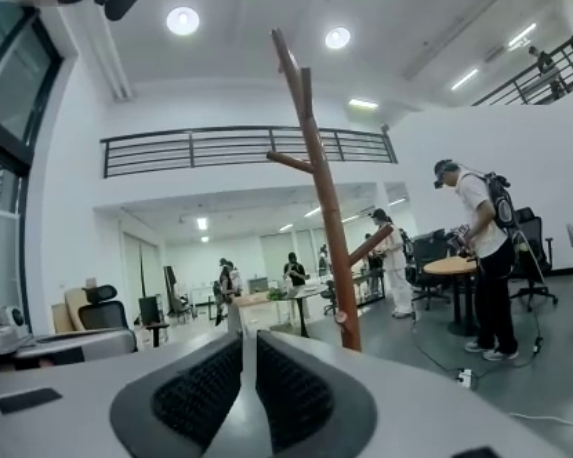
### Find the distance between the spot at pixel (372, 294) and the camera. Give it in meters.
About 4.734 m from the camera.

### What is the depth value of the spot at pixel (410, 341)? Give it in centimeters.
I'd say 223.7 cm.

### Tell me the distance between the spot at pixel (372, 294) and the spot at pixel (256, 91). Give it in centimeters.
About 557.6 cm.

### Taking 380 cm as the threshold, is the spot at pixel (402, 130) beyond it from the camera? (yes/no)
yes

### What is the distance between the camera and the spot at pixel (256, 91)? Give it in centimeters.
About 456.4 cm.

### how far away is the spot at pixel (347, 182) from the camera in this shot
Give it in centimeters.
453.2 cm or so.

